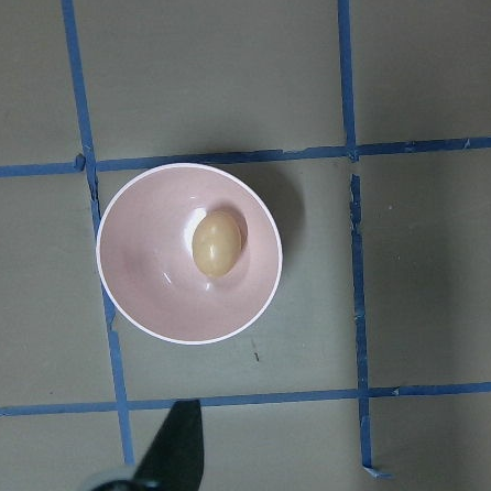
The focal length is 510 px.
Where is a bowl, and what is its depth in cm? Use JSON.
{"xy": [145, 281], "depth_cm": 44.9}
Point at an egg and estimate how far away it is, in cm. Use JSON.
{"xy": [215, 243], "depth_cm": 43.7}
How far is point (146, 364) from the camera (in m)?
0.496
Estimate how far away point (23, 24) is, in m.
0.442
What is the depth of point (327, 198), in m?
0.468
